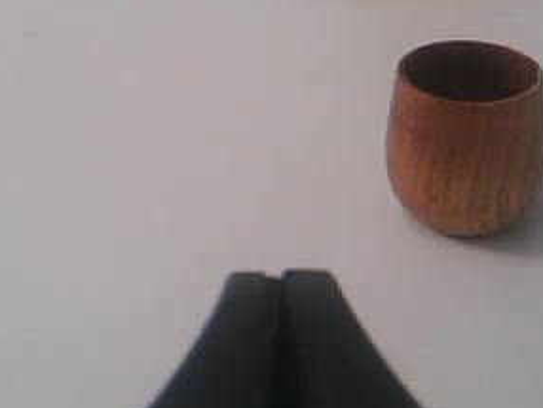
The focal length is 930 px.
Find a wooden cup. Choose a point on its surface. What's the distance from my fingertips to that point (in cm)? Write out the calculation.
Where the fingertips would meet: at (275, 323), depth ≈ 12.0 cm
Wooden cup: at (466, 120), depth ≈ 41.0 cm
Forward = object depth − fingertip depth = 41.0 − 12.0 = 29.0 cm
Right of the fingertips ≈ 8.8 cm
Down from the fingertips ≈ -1.2 cm
Distance = √(forward² + right² + down²) = √(29.0² + 8.8² + (-1.2)²) = 30.3 cm
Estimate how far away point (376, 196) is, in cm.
48.5
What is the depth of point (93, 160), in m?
0.525
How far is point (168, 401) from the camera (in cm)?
8.4
